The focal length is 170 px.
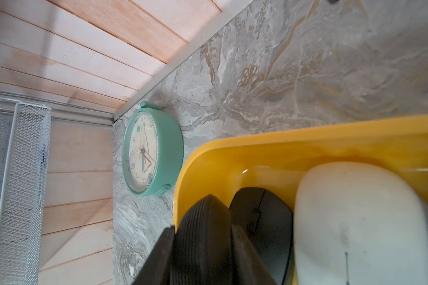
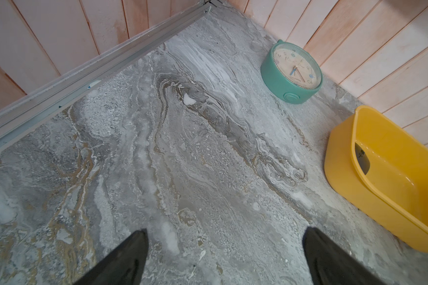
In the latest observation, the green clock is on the right.
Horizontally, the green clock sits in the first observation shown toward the left.
